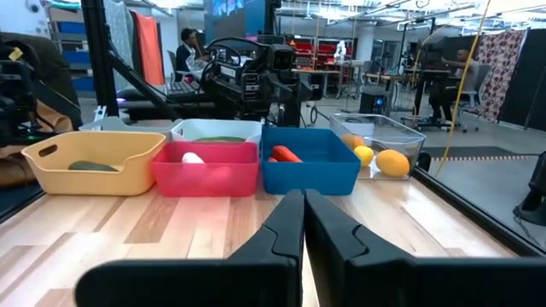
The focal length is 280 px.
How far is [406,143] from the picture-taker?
1.958 feet

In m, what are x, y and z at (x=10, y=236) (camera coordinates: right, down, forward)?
(-0.327, 0.100, 0.339)

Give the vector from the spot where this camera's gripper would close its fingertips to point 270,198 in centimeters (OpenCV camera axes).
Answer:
(-2.0, 5.6, 37.5)

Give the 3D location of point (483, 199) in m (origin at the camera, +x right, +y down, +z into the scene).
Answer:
(1.537, 0.332, 2.041)

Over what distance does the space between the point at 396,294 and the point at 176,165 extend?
465 mm

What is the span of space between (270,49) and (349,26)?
3.929m

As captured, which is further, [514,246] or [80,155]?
[80,155]

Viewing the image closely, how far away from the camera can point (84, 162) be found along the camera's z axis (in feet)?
1.759

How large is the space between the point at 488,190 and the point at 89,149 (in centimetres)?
264.6

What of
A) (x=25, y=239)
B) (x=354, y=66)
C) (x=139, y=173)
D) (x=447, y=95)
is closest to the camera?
(x=25, y=239)

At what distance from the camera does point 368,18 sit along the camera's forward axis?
3977 mm

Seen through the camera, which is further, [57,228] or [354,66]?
[354,66]

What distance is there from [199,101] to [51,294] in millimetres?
815

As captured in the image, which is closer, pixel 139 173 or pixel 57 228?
pixel 57 228

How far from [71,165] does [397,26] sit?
4.506 m

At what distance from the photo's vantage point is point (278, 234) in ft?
0.226

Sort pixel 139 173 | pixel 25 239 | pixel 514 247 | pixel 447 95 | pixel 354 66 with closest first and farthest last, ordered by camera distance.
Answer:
pixel 25 239 < pixel 514 247 < pixel 139 173 < pixel 447 95 < pixel 354 66

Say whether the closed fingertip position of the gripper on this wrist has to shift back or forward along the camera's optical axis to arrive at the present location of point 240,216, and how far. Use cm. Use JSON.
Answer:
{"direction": "forward", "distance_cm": 30.5}

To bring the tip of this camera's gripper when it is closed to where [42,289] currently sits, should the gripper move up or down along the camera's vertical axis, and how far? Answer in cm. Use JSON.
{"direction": "down", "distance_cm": 11.4}

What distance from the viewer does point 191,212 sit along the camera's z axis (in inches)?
16.29

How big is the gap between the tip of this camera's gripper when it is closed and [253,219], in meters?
0.310

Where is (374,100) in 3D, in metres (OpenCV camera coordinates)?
(1.122, -0.633, 3.182)

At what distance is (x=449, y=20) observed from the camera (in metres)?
3.906

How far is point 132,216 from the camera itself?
1.300 feet

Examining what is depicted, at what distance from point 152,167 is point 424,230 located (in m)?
0.458

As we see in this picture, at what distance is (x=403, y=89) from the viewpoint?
12.935ft

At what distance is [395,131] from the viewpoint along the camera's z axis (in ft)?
2.280
